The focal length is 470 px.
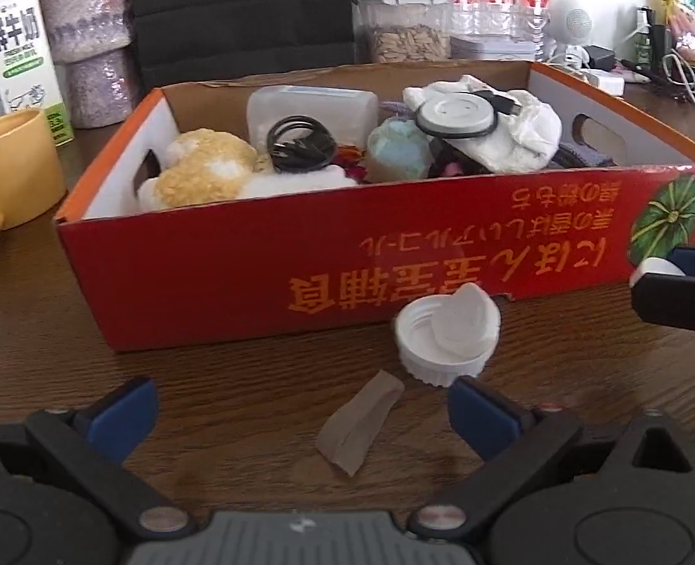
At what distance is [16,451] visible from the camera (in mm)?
72

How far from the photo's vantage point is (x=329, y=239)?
17.7cm

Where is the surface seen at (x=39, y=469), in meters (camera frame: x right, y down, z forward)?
(-0.059, 0.038, 0.073)

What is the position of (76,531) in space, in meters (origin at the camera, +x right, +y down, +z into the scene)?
(-0.035, 0.034, 0.049)

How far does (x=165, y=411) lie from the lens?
17.5 centimetres

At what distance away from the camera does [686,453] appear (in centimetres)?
7.0

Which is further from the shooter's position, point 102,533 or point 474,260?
point 474,260

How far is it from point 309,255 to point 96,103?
1.546 ft

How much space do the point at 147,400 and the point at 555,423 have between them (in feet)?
0.343

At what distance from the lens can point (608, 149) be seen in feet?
0.963

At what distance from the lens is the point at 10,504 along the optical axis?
4.9 centimetres

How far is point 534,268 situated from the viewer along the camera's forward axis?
0.207 metres

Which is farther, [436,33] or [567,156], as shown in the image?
[436,33]

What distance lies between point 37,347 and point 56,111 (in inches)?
14.95

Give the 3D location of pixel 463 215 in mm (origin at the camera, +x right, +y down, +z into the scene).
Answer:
(46, -26, 181)

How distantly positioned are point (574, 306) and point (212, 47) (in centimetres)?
47.0

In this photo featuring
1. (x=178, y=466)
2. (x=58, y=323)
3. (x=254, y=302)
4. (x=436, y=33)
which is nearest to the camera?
(x=178, y=466)

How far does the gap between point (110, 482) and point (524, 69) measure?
0.425 m

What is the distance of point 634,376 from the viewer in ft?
0.588

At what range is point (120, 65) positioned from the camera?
47.9 centimetres

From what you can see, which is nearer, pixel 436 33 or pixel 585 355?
pixel 585 355

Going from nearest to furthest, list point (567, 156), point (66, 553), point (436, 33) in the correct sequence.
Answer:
point (66, 553), point (567, 156), point (436, 33)

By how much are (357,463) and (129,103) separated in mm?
531
